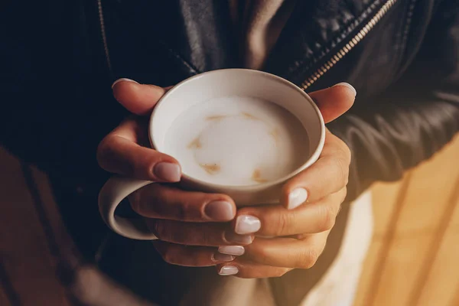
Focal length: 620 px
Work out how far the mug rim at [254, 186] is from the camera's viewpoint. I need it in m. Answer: The mug rim at [254, 186] sits about 0.296 meters away.
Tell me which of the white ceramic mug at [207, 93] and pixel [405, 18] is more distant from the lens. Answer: Looks like pixel [405, 18].
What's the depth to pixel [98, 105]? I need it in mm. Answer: Pixel [98, 105] sits about 462 millimeters away.
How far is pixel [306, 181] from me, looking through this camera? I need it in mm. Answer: Around 311 millimeters.
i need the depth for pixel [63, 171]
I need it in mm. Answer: 460 millimeters or so.
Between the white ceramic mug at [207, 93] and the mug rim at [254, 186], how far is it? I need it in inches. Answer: I'd say 3.4 inches.
